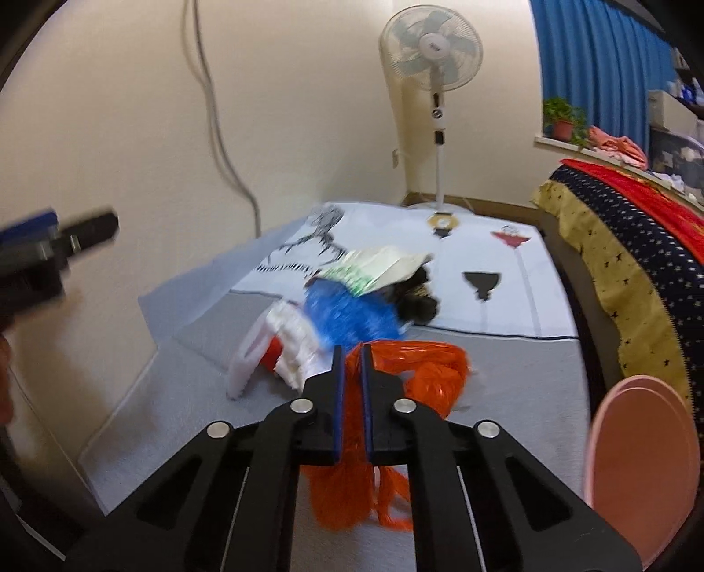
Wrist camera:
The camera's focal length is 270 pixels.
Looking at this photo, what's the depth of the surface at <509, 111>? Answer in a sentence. By my estimate, the surface at <509, 111> is 1006 mm from the camera.
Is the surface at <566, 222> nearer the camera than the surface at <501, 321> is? no
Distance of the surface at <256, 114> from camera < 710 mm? yes
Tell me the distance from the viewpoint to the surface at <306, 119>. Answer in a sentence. Looking through the camera, the surface at <306, 119> is about 490 mm away.
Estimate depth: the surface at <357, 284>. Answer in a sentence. The surface at <357, 284> has a depth from the camera of 248 mm.
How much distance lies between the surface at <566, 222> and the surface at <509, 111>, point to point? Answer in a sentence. The real-world distance between the surface at <566, 222> and the surface at <509, 111> is approximately 831 mm.
